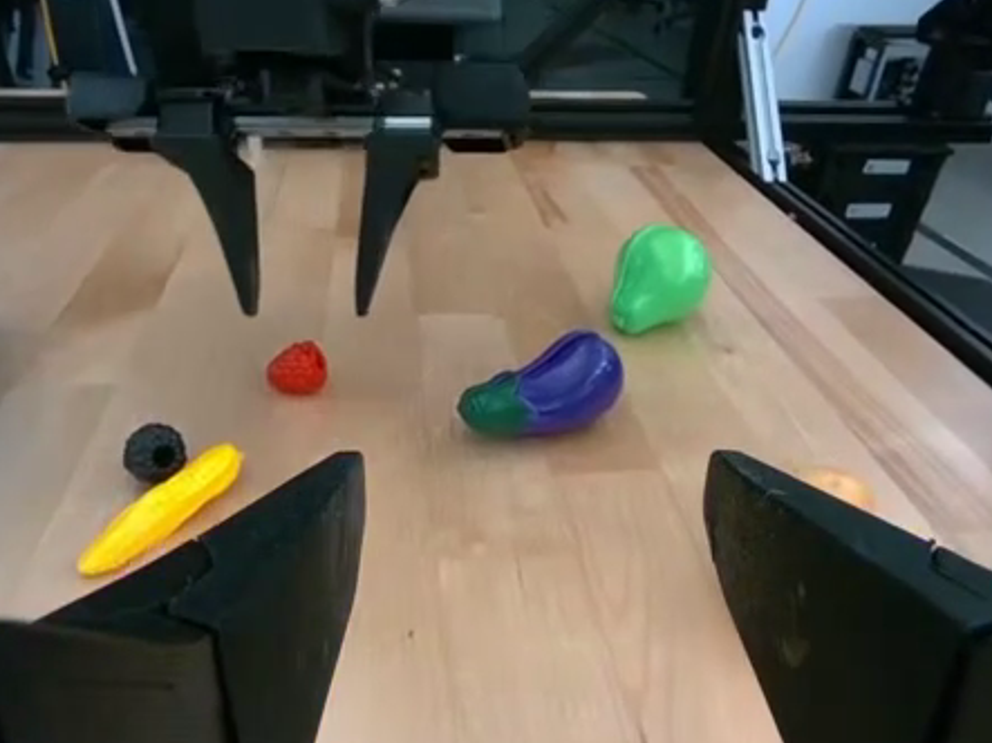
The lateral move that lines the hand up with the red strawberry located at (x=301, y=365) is 8 cm to the left.
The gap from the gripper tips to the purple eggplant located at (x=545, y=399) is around 18 cm.
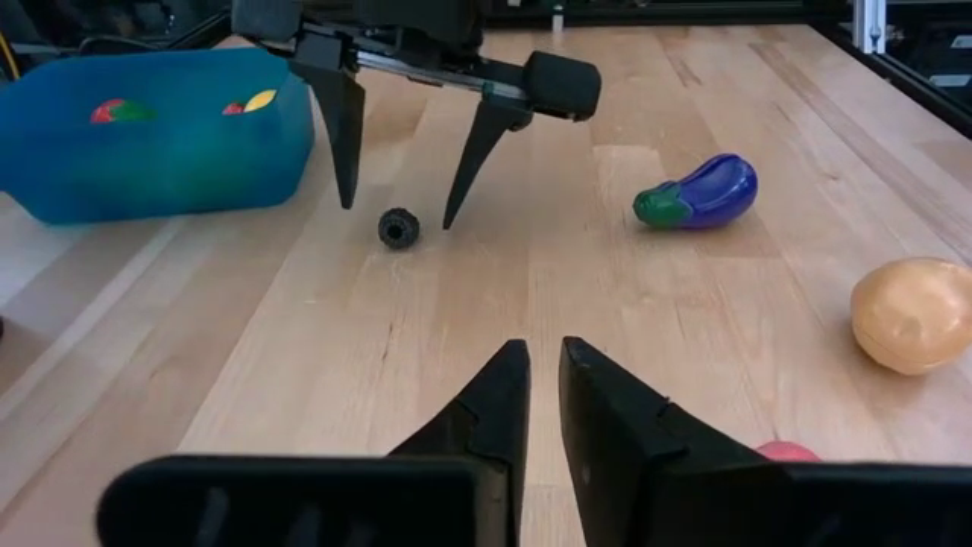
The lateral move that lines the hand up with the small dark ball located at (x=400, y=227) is 6 cm to the left.
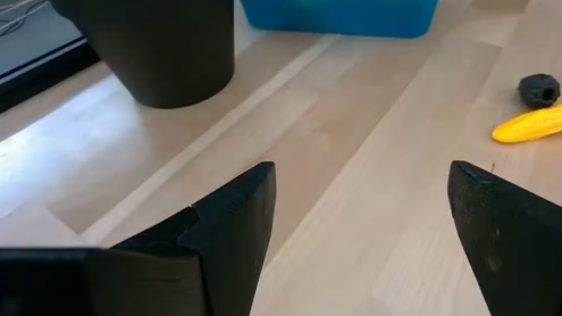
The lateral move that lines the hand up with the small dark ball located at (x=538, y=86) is 13 cm to the right.
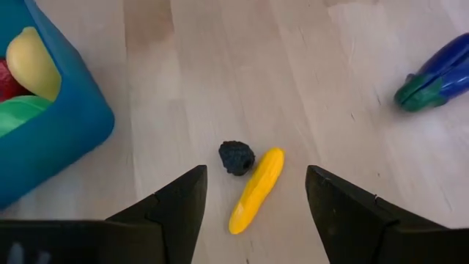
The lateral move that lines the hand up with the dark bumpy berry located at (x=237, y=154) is 1 cm to the left.
